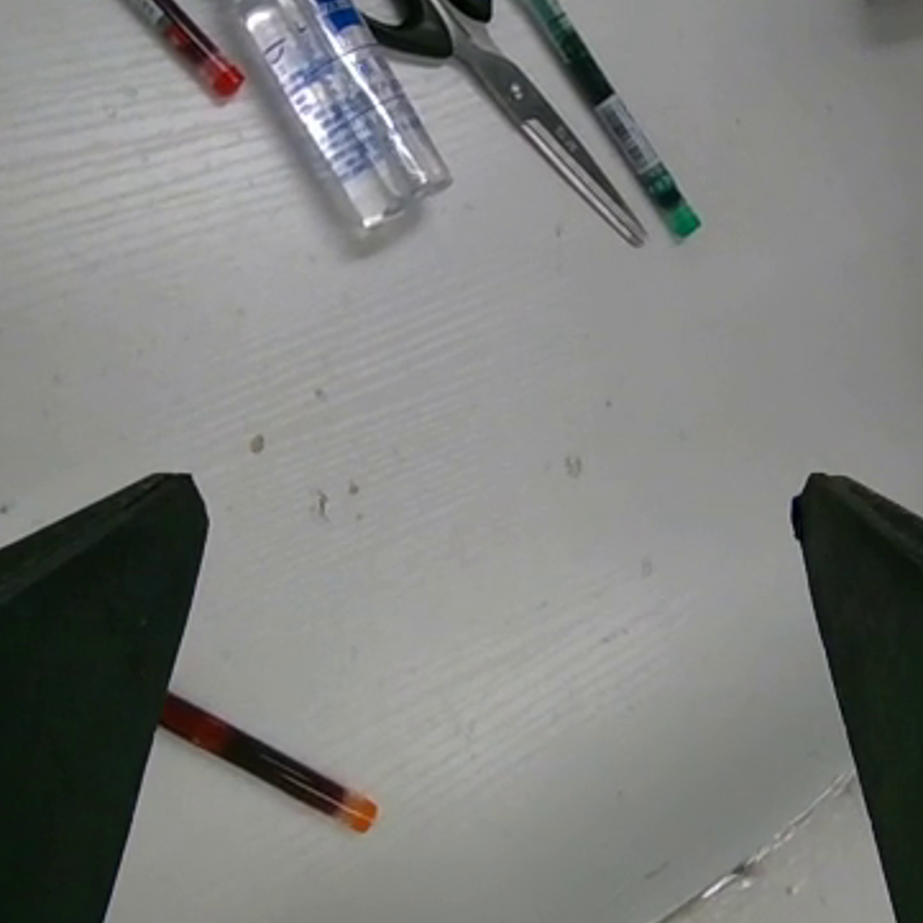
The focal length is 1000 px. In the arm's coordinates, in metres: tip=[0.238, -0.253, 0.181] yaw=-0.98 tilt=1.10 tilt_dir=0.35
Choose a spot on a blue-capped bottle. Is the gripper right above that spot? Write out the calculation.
Blue-capped bottle: at (308, 39)
Going straight down, the gripper lands at: (275, 518)
Offset right in the image ≈ -0.001 m
Offset up in the image ≈ 0.140 m
Image right, in the arm's axes = (cos(yaw), sin(yaw)) = (cos(-0.98), sin(-0.98)) = (0.557, -0.830)
Image up, in the arm's axes = (-sin(yaw), cos(yaw)) = (0.830, 0.557)
Move = offset right × image right + offset up × image up = -0.001 × (0.557, -0.830) + 0.140 × (0.830, 0.557) = (0.116, 0.079) m
Target = tip + move = (0.238, -0.253) + (0.116, 0.079) = (0.354, -0.174) m
Length of the move = √(0.116² + 0.079²) = 0.140 m
Lined up (within 0.02 m)? 0.140 ≥ 0.02, so no
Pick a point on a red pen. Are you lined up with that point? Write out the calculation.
Red pen: at (177, 24)
Going straight down, the gripper lands at: (275, 518)
Offset right in the image ≈ -0.037 m
Offset up in the image ≈ 0.145 m
Image right, in the arm's axes = (cos(yaw), sin(yaw)) = (cos(-0.98), sin(-0.98)) = (0.557, -0.830)
Image up, in the arm's axes = (-sin(yaw), cos(yaw)) = (0.830, 0.557)
Move = offset right × image right + offset up × image up = -0.037 × (0.557, -0.830) + 0.145 × (0.830, 0.557) = (0.100, 0.111) m
Target = tip + move = (0.238, -0.253) + (0.100, 0.111) = (0.338, -0.142) m
Length of the move = √(0.100² + 0.111²) = 0.149 m
Lined up (within 0.02 m)? 0.149 ≥ 0.02, so no
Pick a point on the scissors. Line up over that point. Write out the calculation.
Scissors: at (443, 1)
Going straight down, the gripper lands at: (275, 518)
Offset right in the image ≈ 0.048 m
Offset up in the image ≈ 0.175 m
Image right, in the arm's axes = (cos(yaw), sin(yaw)) = (cos(-0.98), sin(-0.98)) = (0.557, -0.830)
Image up, in the arm's axes = (-sin(yaw), cos(yaw)) = (0.830, 0.557)
Move = offset right × image right + offset up × image up = 0.048 × (0.557, -0.830) + 0.175 × (0.830, 0.557) = (0.172, 0.058) m
Target = tip + move = (0.238, -0.253) + (0.172, 0.058) = (0.410, -0.195) m
Length of the move = √(0.172² + 0.058²) = 0.182 m
Already lined up (within 0.02 m)? 0.182 ≥ 0.02, so no
